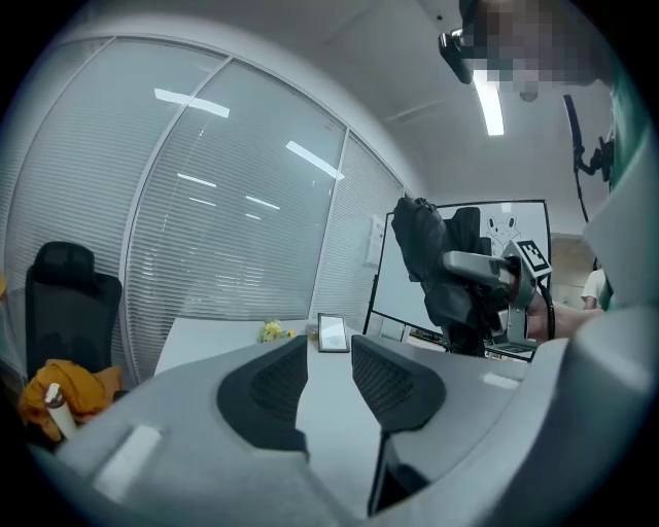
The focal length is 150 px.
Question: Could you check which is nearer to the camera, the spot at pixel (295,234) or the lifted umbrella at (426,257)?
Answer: the lifted umbrella at (426,257)

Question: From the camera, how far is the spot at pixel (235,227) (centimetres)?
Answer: 73.5 centimetres

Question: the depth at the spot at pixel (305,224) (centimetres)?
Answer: 100.7 centimetres

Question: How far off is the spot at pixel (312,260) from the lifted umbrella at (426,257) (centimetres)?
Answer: 90.8 centimetres

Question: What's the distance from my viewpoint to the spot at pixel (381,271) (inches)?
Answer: 52.5 inches

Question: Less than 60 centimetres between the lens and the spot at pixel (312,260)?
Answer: no

